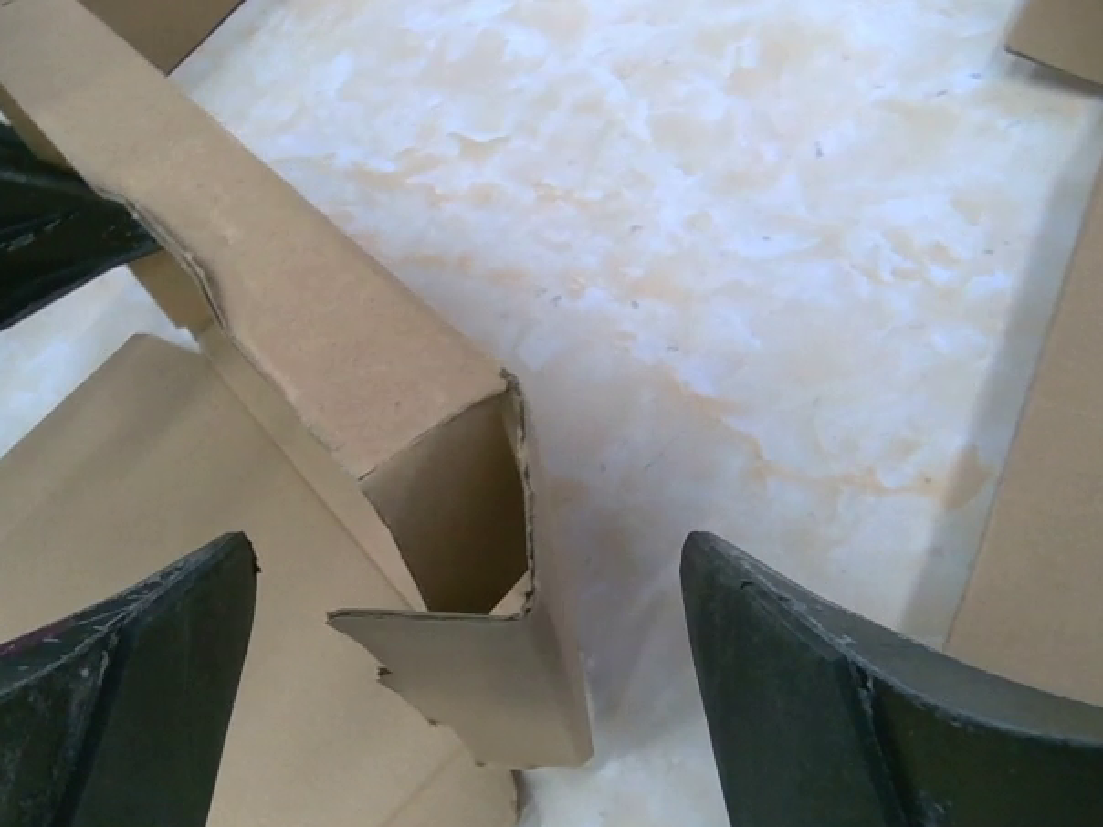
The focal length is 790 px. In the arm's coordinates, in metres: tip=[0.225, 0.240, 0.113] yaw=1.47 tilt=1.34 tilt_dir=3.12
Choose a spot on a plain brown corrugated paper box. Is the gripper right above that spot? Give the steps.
Plain brown corrugated paper box: pixel (325, 437)
Where the gripper would land: (469, 552)
Gap right in the image ~ -0.011 m
Gap up in the image ~ 0.008 m
Image right, in the arm's axes = (cos(yaw), sin(yaw)) = (cos(1.47), sin(1.47)) = (0.101, 0.995)
Image up, in the arm's axes = (-sin(yaw), cos(yaw)) = (-0.995, 0.101)
Move = gap right * image right + gap up * image up = -0.011 * (0.101, 0.995) + 0.008 * (-0.995, 0.101) = (-0.009, -0.010) m
Goal = tip + move = (0.225, 0.240) + (-0.009, -0.010) = (0.216, 0.230) m
Length of the move = sqrt((-0.009)**2 + (-0.010)**2) = 0.013 m
Lined up (within 0.02 m)? 0.013 < 0.02, so yes
